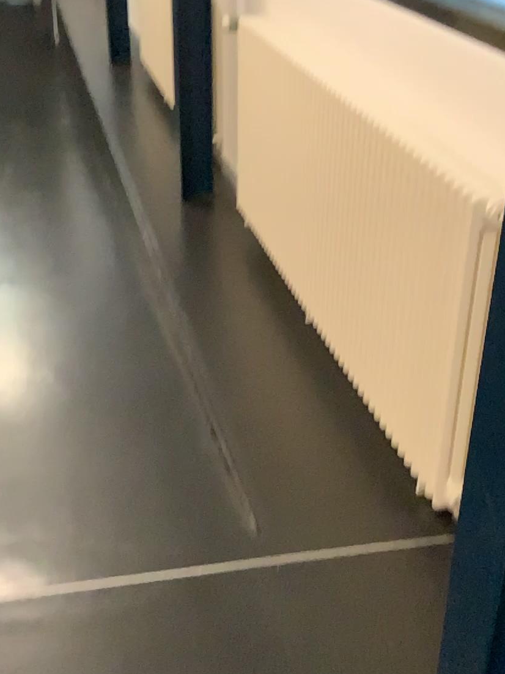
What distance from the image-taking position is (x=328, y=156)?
284 centimetres

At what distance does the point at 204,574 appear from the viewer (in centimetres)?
225

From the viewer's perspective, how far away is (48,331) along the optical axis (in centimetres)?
371

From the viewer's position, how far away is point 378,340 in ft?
8.26

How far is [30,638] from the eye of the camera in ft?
6.71

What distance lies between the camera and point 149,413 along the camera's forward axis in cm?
304

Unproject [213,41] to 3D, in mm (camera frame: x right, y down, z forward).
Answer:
(-167, -1251, 4248)

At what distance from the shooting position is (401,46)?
254 centimetres

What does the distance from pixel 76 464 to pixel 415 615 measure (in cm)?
108

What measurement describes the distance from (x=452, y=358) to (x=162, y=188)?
291cm

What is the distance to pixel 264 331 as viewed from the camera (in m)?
3.40

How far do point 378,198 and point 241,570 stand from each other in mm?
966

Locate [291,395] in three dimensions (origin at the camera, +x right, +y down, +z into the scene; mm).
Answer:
(120, 181, 3006)

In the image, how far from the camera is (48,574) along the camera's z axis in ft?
7.39

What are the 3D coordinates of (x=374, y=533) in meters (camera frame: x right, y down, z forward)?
(0.30, 0.48, 2.39)

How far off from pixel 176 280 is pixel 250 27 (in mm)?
1010
